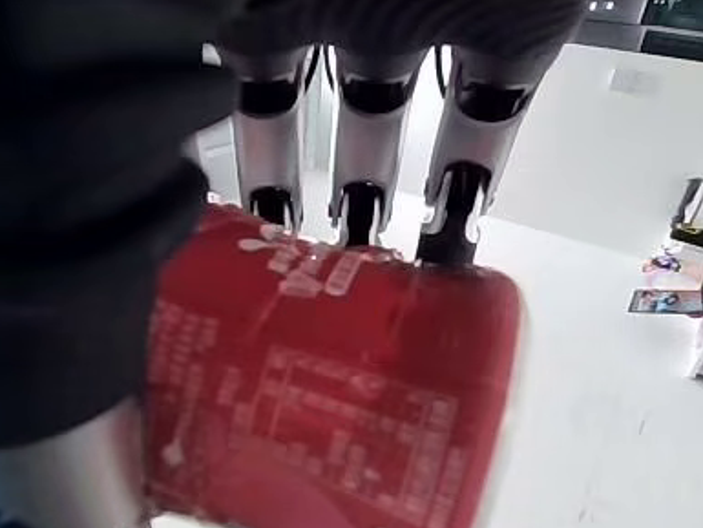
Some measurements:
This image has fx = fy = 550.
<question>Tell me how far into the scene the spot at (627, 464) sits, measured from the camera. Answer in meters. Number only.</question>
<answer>1.138</answer>
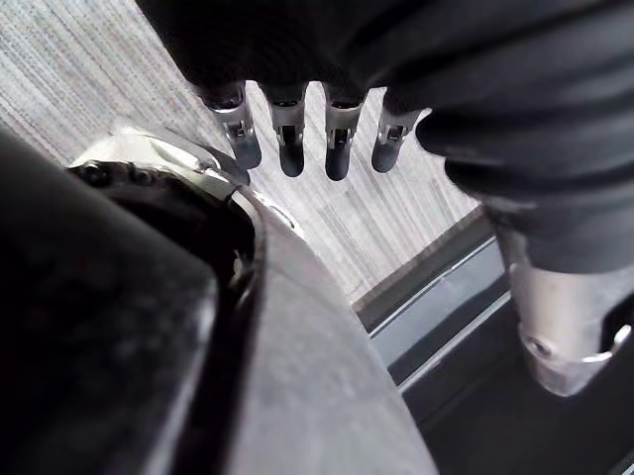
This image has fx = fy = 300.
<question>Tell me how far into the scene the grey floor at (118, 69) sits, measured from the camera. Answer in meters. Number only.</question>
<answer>0.473</answer>
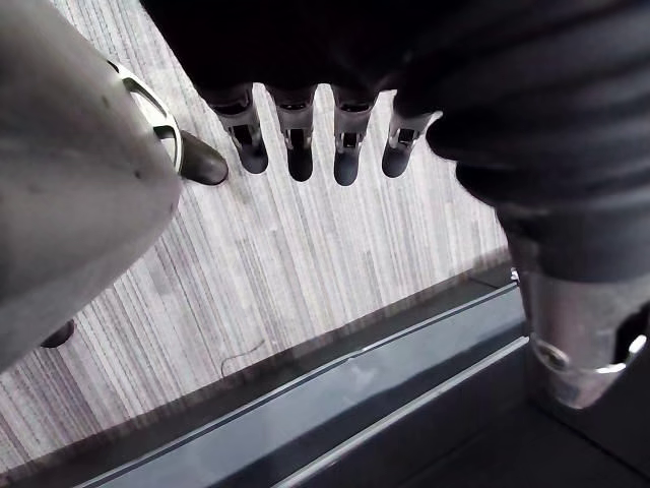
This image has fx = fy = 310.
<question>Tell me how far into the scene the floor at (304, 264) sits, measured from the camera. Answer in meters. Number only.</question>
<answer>0.640</answer>
